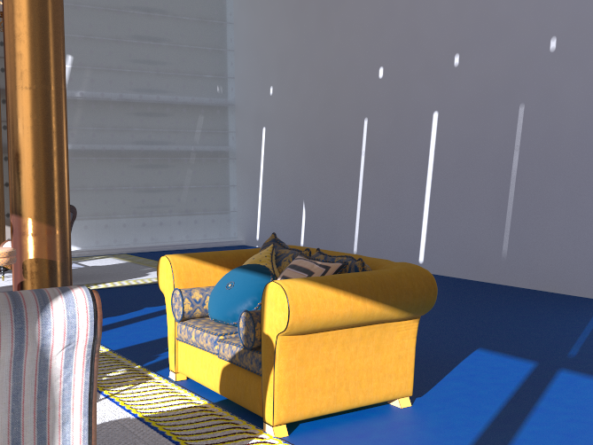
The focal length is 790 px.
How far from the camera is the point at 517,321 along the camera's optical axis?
7.05 m

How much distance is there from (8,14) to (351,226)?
6189mm

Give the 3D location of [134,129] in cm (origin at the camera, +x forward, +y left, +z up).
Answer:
(1388, 278, 160)

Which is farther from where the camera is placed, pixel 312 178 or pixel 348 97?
pixel 312 178

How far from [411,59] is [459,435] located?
7.29 meters

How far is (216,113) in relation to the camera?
48.2 ft

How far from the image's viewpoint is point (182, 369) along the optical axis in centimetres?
521

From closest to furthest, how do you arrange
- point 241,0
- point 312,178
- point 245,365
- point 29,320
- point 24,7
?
point 29,320, point 245,365, point 24,7, point 312,178, point 241,0

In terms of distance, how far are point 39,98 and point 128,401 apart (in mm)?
3246

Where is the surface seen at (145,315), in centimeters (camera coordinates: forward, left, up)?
(779, 145, -90)

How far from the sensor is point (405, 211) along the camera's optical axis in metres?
10.8

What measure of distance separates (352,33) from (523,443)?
867 cm

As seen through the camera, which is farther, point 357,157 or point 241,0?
point 241,0

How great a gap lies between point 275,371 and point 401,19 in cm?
761

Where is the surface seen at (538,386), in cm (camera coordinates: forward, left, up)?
(492, -155, -105)

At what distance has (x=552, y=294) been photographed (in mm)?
8482

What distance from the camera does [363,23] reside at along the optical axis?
37.4 feet

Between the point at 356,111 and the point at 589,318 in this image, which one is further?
the point at 356,111

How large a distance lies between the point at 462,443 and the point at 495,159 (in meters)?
5.88

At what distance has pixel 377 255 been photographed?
11374 mm

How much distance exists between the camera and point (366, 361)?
438cm

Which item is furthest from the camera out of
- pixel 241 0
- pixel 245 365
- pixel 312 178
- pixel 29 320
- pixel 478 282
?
pixel 241 0

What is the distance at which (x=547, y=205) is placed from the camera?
865cm
